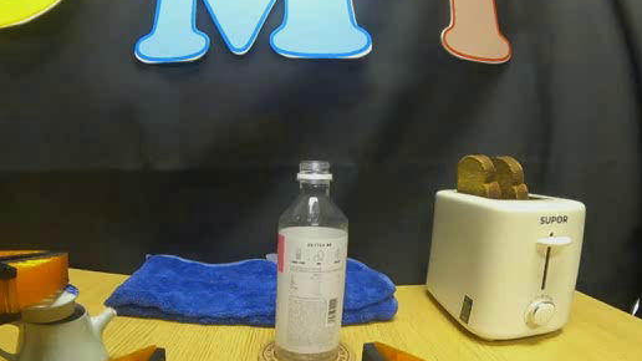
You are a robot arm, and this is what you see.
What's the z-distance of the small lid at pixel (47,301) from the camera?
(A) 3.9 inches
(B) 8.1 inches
B
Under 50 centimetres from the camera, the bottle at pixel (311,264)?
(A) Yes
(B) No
A
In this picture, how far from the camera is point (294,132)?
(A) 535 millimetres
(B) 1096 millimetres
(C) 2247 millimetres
A
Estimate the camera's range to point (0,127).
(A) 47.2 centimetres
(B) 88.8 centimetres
A
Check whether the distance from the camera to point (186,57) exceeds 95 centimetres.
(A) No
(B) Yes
A
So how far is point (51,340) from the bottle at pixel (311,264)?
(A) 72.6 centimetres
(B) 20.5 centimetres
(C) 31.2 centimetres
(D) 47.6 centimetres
B
